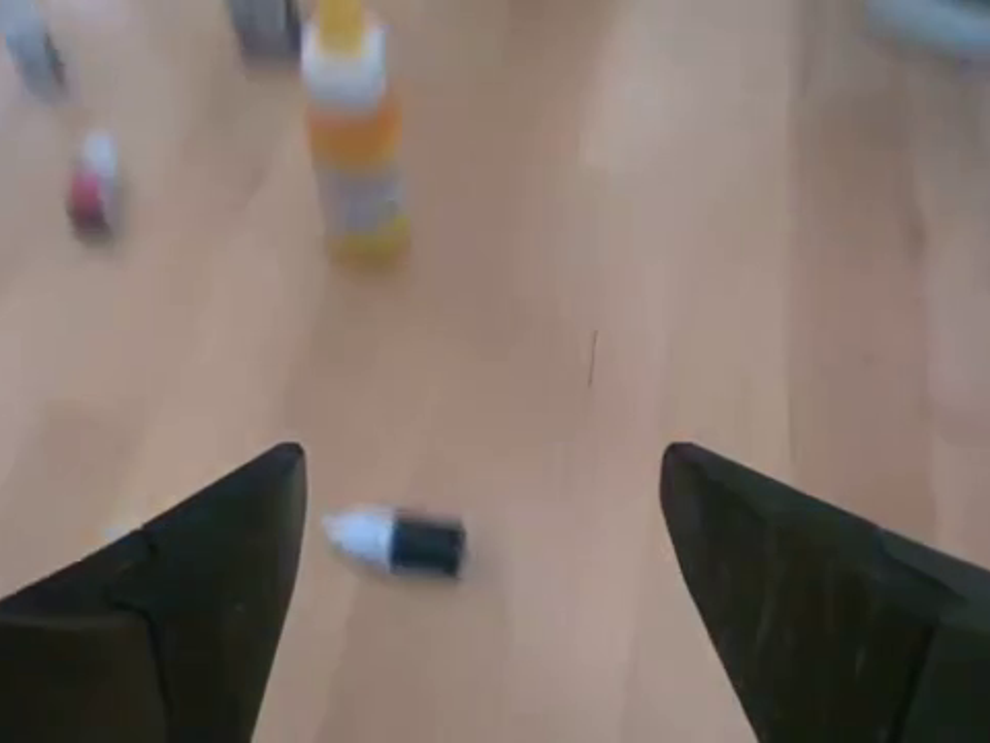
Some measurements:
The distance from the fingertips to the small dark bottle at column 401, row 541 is 4.6in.
